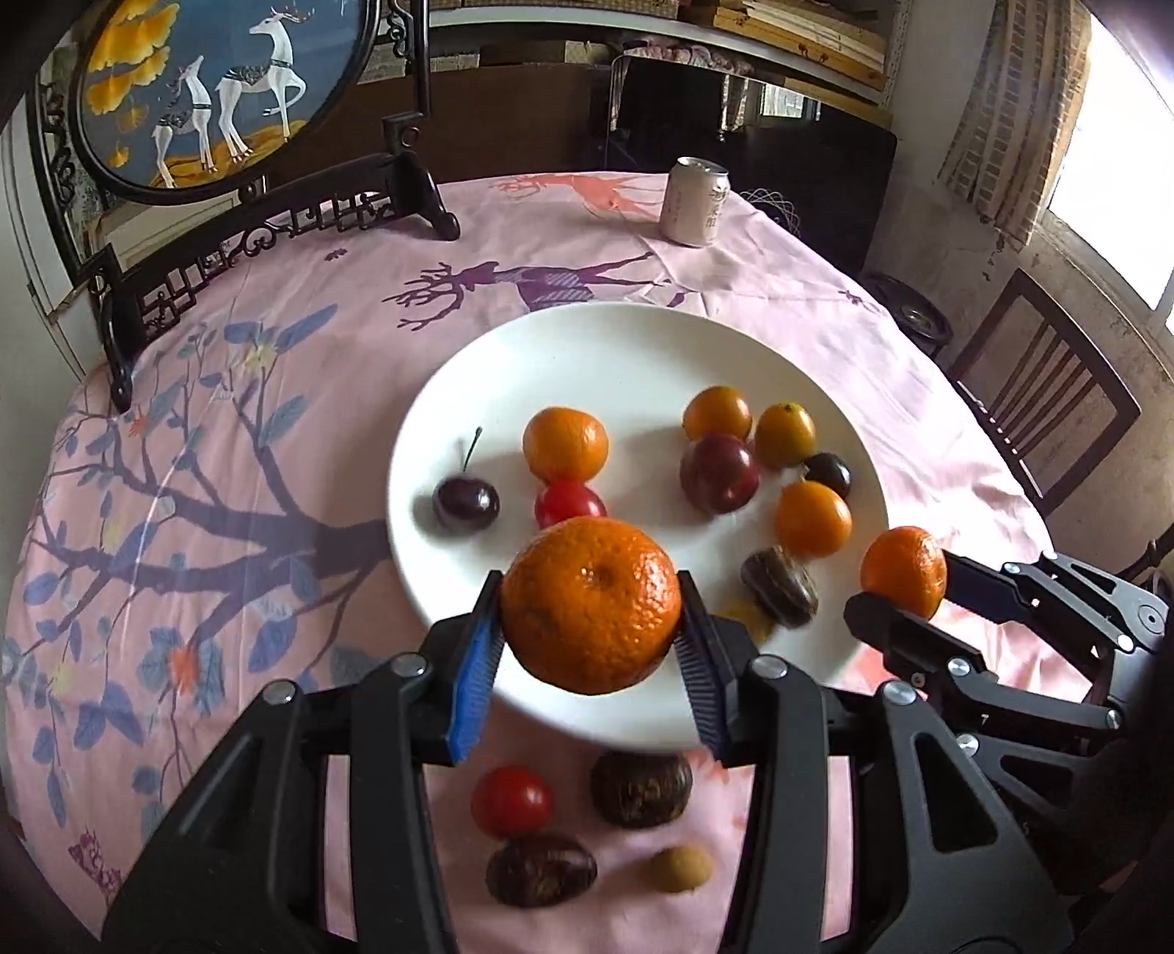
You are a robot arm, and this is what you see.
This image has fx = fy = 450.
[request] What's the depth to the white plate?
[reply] 278mm.
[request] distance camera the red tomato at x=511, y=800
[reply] 125mm.
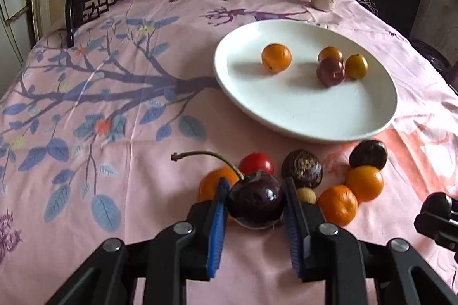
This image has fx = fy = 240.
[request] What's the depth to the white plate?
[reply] 288mm.
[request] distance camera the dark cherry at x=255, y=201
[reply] 103mm.
